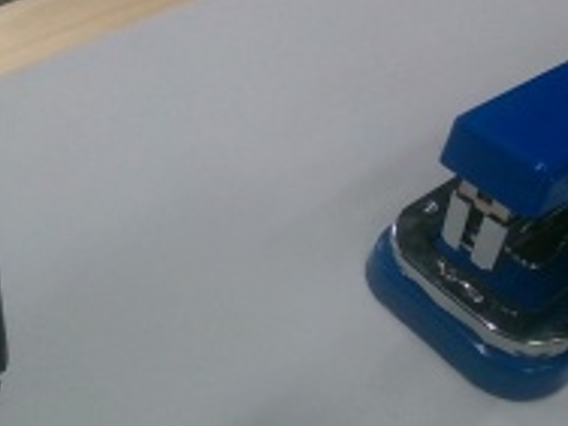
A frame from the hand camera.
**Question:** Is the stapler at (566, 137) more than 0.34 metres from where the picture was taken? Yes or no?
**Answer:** no

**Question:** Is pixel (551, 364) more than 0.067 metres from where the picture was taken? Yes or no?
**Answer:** yes

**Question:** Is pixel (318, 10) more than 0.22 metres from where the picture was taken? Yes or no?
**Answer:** yes

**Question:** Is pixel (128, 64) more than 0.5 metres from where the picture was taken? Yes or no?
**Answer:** no

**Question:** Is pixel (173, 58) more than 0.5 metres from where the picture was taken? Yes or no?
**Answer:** no

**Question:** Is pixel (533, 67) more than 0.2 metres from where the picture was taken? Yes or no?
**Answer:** yes

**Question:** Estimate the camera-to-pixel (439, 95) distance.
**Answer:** 0.246 metres

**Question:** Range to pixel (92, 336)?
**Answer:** 0.169 metres

